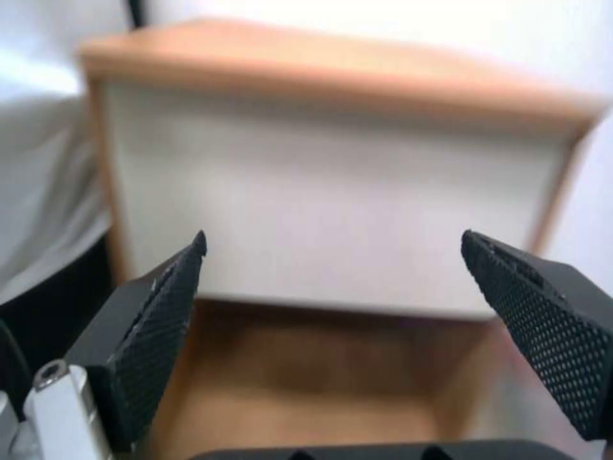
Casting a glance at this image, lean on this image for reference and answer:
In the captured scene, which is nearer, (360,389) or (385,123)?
(385,123)

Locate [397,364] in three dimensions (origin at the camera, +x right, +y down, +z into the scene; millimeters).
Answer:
(162, 178, 551)

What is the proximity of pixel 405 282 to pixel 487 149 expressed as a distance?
0.375ft

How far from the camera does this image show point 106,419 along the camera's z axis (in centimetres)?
6.9

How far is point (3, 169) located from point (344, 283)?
290 millimetres

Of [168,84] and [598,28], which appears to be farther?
[598,28]

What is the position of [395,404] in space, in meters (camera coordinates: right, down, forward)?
(0.143, 0.208, 0.497)

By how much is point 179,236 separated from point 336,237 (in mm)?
142

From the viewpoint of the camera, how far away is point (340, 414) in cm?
47.6

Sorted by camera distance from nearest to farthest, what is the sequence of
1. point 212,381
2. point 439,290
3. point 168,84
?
1. point 168,84
2. point 439,290
3. point 212,381

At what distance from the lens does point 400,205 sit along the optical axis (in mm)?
276

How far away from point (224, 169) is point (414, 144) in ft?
0.52

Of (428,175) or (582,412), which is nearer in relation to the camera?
(582,412)

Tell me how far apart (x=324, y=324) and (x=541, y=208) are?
1.298 ft

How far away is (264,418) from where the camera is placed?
0.46 m

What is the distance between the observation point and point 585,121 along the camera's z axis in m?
0.25

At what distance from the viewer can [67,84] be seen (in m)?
0.29

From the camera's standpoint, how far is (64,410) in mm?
61

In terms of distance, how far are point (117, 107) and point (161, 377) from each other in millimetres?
210

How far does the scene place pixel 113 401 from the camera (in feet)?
0.22

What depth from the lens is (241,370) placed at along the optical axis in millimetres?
510

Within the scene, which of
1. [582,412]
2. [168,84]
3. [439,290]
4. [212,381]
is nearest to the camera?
[582,412]

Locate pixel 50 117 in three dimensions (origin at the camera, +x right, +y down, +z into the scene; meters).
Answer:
(-0.228, -0.076, 0.273)
